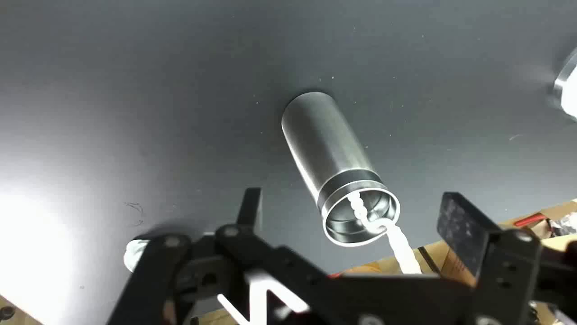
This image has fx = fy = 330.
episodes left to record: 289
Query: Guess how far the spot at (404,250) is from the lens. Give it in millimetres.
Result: ~331 mm
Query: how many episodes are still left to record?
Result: there are 289 episodes left to record.
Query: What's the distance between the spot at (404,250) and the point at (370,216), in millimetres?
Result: ~57 mm
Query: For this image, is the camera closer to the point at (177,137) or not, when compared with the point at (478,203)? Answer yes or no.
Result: yes
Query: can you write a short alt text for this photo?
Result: a metal cylinder with an open end lies on a dark tabletop, with a twisted white item sticking out of it and a black gripper in front.
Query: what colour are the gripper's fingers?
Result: the gripper's fingers are black.
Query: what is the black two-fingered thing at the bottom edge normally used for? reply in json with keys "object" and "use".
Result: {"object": "gripper", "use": "grasping and holding objects"}
